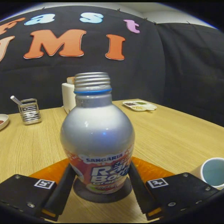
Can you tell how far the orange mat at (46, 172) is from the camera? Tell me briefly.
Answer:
The depth is 0.086 m.
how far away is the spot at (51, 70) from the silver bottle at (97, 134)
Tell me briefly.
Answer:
I get 0.539 m.
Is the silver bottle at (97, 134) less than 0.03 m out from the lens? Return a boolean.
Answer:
false
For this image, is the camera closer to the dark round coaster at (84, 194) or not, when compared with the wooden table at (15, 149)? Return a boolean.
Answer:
true
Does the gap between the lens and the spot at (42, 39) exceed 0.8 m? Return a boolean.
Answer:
false
